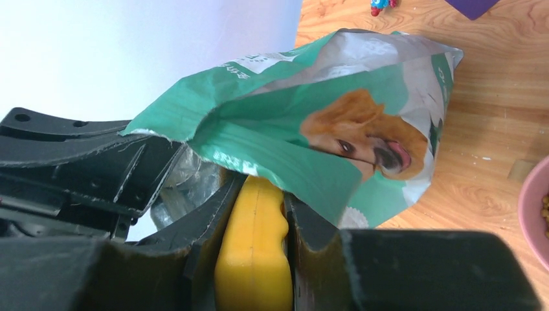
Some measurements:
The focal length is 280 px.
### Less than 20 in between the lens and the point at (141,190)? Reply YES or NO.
YES

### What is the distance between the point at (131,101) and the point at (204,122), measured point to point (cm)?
61.4

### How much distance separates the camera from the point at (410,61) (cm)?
23.8

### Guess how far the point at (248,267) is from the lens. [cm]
7.9

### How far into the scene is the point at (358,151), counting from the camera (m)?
0.196

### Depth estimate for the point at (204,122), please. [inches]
5.6

